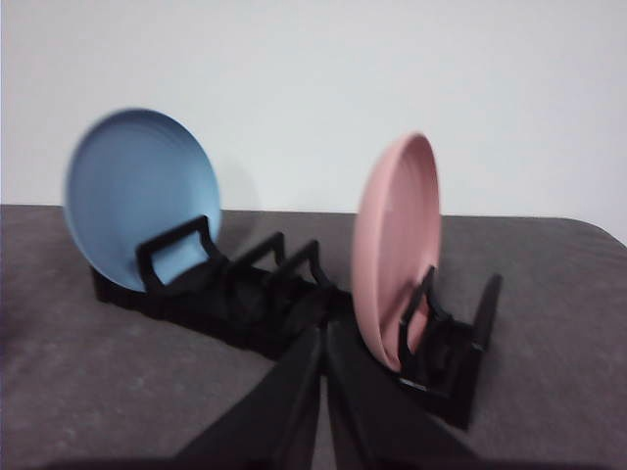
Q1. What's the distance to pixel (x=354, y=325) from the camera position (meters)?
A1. It's roughly 0.456 meters from the lens.

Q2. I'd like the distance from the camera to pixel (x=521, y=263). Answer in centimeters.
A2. Its depth is about 59.9 centimeters.

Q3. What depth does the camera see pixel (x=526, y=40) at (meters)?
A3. Looks like 0.649 meters.

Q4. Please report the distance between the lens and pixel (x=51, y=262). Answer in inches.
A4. I'd estimate 22.6 inches.

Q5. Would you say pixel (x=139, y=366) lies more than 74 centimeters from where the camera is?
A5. No.

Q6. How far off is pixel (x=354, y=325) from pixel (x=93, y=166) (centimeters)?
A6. Just about 30.3 centimeters.

